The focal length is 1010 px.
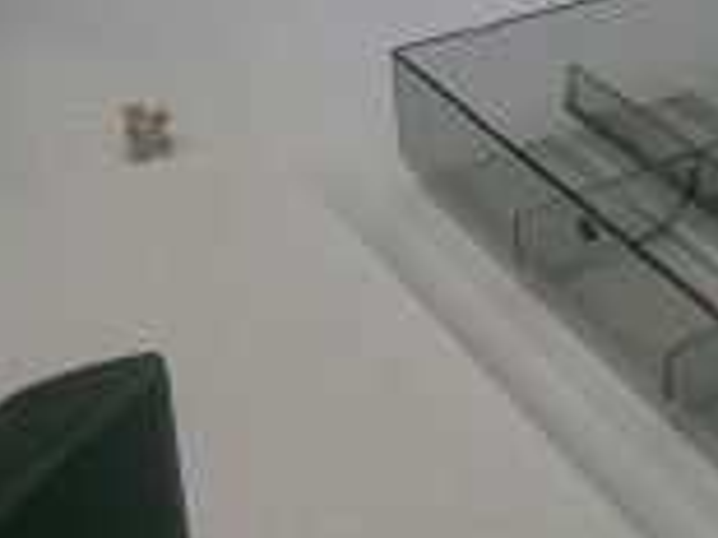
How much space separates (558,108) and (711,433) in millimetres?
140

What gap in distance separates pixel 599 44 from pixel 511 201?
0.301 ft

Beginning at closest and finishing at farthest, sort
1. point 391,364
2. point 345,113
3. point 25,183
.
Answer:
point 391,364 < point 25,183 < point 345,113

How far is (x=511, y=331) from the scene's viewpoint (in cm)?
25.5

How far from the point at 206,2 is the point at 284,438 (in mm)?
240

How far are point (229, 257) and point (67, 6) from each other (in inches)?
7.05

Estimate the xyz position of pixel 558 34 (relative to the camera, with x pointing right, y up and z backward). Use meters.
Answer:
(0.060, 0.071, -0.302)

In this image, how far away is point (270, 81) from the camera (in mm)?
367

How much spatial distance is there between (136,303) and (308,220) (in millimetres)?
54

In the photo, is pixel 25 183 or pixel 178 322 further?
pixel 25 183

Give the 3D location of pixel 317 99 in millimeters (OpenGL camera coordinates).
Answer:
(-12, 57, -356)

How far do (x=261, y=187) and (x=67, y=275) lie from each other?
2.41 inches

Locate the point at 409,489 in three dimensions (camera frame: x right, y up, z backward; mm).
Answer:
(11, -48, -218)

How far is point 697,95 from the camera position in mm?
339

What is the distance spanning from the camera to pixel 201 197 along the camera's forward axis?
0.311 m

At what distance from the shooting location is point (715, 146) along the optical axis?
272mm

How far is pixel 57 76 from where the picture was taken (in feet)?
1.233

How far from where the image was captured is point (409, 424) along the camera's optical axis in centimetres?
23.3

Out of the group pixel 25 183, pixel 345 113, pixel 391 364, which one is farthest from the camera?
pixel 345 113

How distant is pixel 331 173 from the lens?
12.54 inches

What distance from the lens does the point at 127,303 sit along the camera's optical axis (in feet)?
0.901

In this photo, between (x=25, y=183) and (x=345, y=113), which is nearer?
(x=25, y=183)
